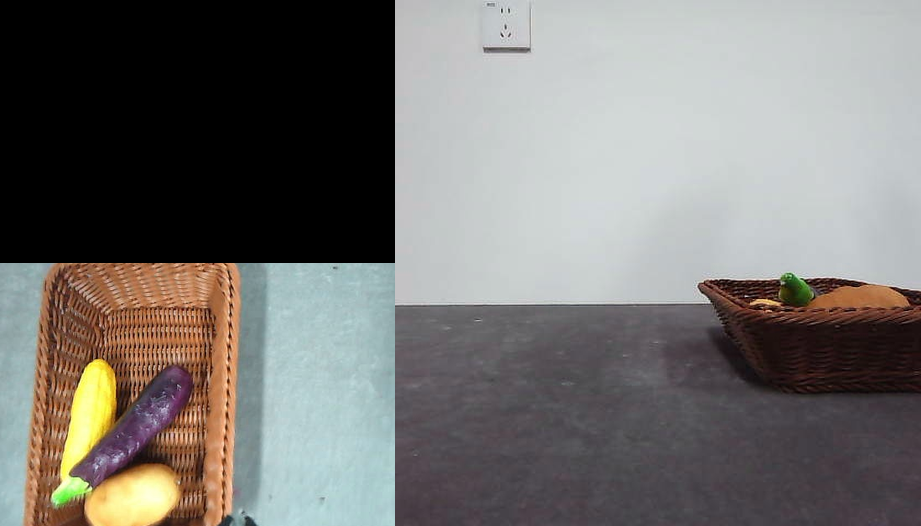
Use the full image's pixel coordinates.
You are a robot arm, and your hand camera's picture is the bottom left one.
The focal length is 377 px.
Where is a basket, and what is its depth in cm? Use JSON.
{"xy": [219, 418], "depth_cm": 34.2}
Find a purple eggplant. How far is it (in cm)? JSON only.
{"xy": [135, 428], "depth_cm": 34.4}
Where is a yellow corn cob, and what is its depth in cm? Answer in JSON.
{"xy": [89, 414], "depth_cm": 35.8}
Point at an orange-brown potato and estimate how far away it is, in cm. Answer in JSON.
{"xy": [131, 498], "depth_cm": 32.8}
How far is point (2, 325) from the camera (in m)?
0.434
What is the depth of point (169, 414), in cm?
35.4
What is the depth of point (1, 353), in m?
0.432
